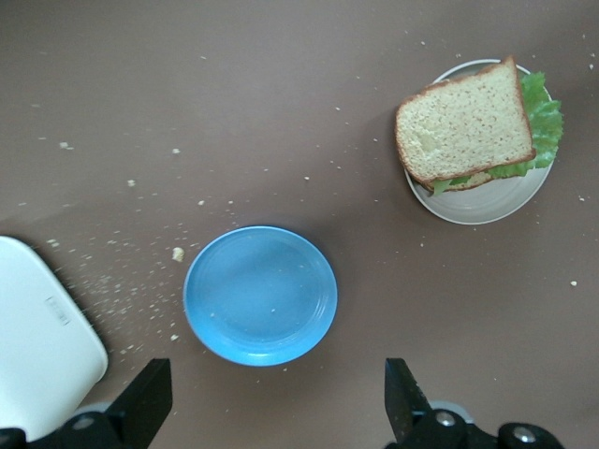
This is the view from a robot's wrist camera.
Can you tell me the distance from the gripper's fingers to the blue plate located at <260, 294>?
32.9 cm.
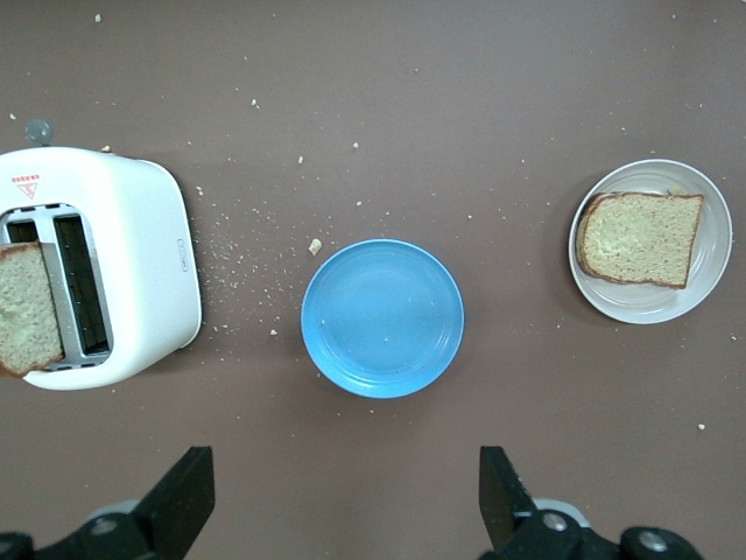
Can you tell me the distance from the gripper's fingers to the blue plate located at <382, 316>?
40.6 cm.
